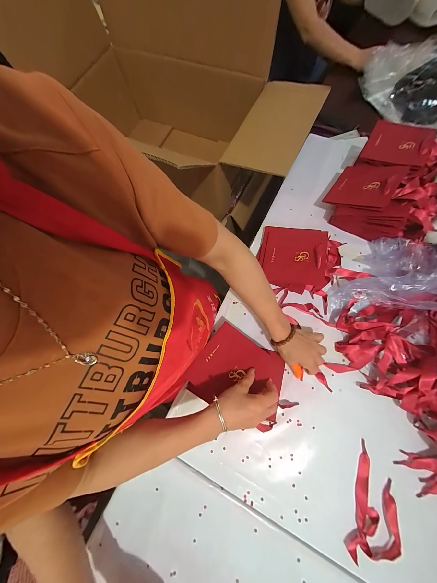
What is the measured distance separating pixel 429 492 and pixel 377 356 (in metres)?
0.242

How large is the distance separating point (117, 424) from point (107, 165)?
0.739 feet

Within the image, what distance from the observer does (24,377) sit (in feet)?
0.443

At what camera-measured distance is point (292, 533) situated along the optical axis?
35.9 centimetres

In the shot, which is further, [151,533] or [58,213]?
[151,533]

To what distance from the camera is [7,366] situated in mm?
128

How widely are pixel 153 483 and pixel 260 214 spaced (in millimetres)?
945

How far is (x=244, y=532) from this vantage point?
0.363m

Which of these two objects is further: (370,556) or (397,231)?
(397,231)

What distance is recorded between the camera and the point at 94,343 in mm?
163

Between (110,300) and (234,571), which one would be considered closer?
(110,300)

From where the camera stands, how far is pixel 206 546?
1.176 ft

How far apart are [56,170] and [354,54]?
137.1 centimetres

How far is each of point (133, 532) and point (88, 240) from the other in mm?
546

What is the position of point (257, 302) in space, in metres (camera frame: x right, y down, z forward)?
(0.069, 0.019, 0.343)

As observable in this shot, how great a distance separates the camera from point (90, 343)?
0.529ft

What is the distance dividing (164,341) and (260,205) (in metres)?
0.837

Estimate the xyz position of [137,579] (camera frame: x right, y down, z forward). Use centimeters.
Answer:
(-14.5, 51.5, 34.9)

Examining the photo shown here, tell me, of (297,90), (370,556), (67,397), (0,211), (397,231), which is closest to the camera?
(0,211)

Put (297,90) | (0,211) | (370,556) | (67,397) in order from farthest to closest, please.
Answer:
(297,90) → (370,556) → (67,397) → (0,211)

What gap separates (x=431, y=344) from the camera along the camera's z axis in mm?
436

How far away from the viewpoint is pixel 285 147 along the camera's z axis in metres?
0.691

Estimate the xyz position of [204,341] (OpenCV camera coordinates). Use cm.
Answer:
(-3.1, 10.7, 41.4)
